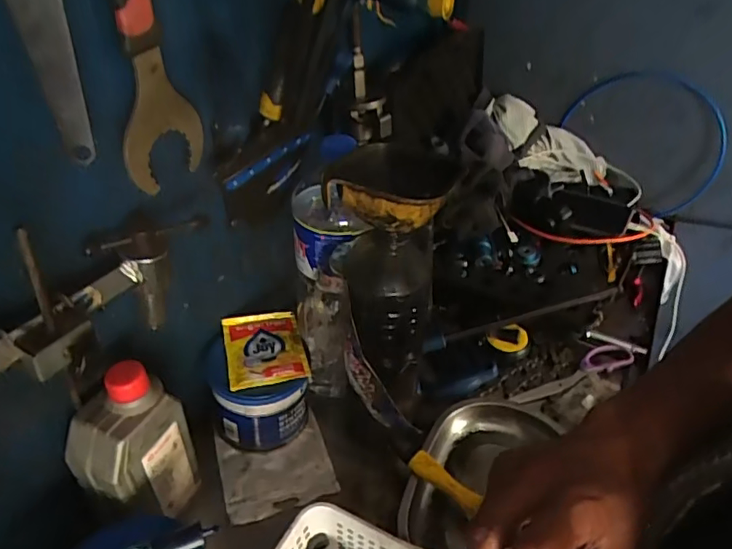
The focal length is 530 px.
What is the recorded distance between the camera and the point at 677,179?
2.871 ft

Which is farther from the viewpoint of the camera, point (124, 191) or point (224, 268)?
point (224, 268)

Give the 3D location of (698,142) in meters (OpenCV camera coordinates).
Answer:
(0.533, -0.212, 0.852)

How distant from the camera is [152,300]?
1.431ft

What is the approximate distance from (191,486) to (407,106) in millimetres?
486

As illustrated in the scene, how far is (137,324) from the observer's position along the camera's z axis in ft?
1.542

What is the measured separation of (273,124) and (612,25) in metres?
0.590

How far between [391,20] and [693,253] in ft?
2.104

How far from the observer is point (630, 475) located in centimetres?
30.8

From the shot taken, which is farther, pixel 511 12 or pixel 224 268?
pixel 511 12

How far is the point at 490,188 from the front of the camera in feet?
2.402

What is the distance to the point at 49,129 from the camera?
32.6cm

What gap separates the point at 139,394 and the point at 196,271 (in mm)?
138

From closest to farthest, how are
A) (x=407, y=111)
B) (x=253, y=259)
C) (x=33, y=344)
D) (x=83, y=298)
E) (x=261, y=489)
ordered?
(x=33, y=344)
(x=83, y=298)
(x=261, y=489)
(x=253, y=259)
(x=407, y=111)

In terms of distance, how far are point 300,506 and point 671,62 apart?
83.3 cm

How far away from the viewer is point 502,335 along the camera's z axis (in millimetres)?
671

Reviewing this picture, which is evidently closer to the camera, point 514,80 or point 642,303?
point 642,303

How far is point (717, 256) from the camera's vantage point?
90.7cm

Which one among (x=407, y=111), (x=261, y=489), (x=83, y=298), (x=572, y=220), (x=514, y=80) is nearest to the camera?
(x=83, y=298)

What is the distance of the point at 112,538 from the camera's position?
0.386 meters

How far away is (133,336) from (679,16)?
843 mm

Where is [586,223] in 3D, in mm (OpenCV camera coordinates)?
(317, -74, 763)

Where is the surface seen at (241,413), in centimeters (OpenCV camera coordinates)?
(-12.1, 13.5, 51.8)
